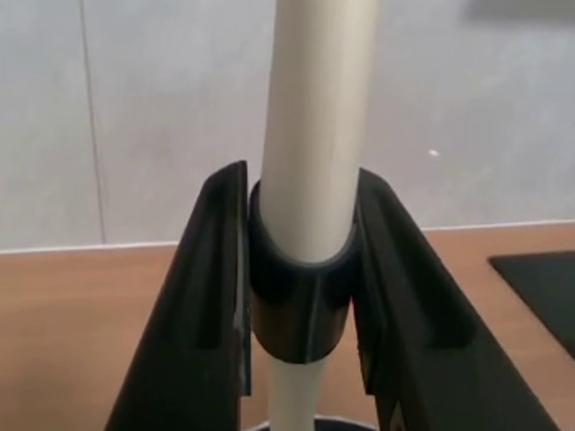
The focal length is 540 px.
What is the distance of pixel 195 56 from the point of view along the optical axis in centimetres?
51.5

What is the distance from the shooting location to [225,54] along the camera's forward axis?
518 mm

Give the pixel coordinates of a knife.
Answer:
(315, 110)

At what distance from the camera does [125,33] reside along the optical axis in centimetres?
48.8

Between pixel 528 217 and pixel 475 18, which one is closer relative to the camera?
pixel 475 18

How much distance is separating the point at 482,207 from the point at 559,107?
140 mm

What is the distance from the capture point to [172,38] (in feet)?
1.65

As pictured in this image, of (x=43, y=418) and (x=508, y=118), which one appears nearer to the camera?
(x=43, y=418)

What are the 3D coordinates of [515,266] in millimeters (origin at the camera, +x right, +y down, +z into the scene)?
(241, 54, 585)

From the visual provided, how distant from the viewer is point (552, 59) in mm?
560

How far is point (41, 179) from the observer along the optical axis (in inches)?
21.80

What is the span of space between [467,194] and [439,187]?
0.04 meters

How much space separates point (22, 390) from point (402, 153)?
442mm

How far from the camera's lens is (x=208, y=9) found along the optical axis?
0.49 meters

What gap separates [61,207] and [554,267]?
0.54 meters

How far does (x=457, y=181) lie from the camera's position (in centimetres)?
63.4

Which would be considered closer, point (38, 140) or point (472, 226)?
point (38, 140)

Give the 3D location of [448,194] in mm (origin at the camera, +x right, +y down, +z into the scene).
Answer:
(190, -26, 653)
